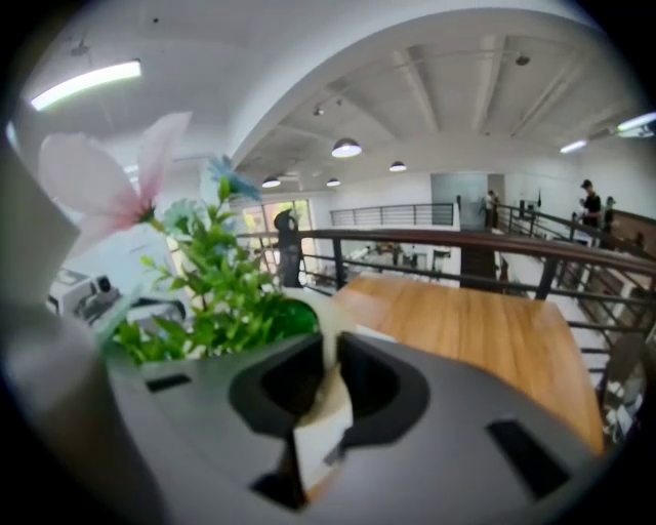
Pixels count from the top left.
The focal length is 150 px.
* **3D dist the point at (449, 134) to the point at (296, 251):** 6.5 meters.
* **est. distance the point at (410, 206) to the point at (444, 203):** 1.3 meters.
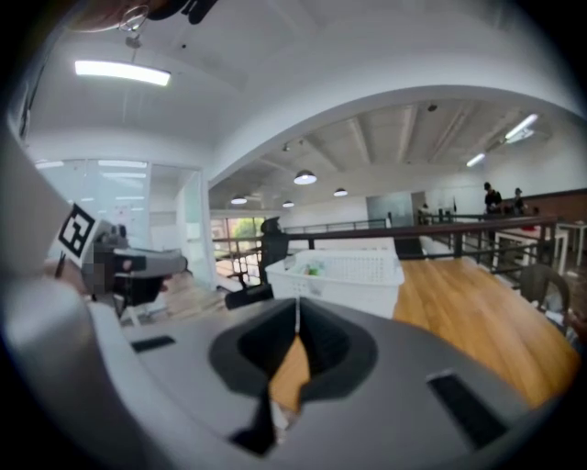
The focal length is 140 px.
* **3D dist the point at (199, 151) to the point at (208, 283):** 2.6 meters.
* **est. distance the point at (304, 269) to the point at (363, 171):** 6.8 meters.
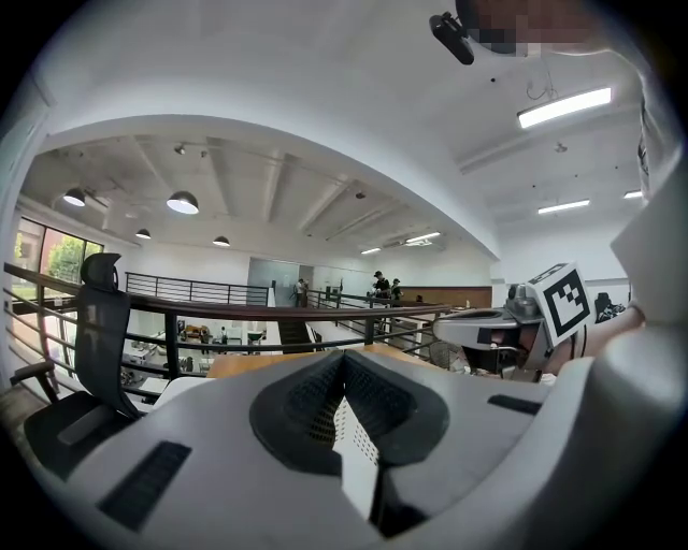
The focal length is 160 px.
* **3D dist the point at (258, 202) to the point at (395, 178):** 4.8 meters.
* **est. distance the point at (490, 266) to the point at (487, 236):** 1.6 meters.
